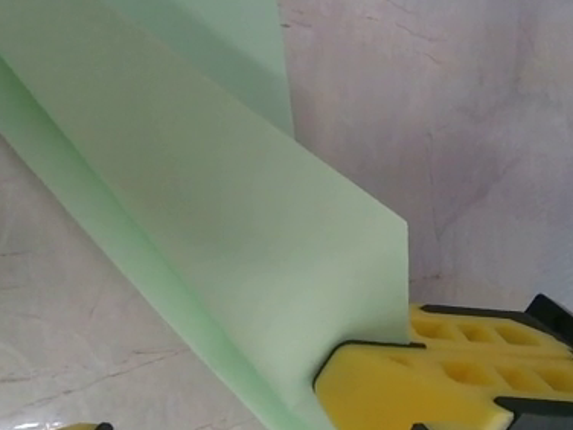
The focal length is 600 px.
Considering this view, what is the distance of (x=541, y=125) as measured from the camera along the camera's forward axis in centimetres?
27.0

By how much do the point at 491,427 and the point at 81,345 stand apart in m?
0.086

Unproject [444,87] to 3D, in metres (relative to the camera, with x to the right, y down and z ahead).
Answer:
(0.053, -0.043, 0.205)

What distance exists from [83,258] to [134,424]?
45mm

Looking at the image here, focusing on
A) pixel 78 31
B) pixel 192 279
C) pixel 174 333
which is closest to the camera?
pixel 78 31

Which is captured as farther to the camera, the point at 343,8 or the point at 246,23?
the point at 343,8

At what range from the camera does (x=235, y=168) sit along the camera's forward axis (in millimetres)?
112

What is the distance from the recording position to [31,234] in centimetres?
11.1

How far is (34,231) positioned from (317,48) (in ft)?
0.281

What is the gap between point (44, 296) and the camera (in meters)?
0.116

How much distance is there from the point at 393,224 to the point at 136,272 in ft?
0.187

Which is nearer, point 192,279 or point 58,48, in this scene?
point 58,48

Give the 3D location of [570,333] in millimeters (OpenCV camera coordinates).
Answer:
(85, 35, 181)

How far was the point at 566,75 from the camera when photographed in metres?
0.277

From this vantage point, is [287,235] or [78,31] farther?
[287,235]

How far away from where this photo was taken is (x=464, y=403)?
0.122m

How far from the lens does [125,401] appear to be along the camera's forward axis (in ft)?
0.447

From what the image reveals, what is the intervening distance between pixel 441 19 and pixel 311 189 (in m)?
0.106

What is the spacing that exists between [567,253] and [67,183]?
29.4 centimetres

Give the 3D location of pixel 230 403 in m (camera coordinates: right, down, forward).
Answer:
(-0.015, 0.052, 0.162)

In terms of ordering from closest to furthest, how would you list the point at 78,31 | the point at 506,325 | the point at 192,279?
1. the point at 78,31
2. the point at 192,279
3. the point at 506,325

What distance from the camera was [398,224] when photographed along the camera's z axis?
128 millimetres

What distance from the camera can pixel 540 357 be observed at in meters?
0.149
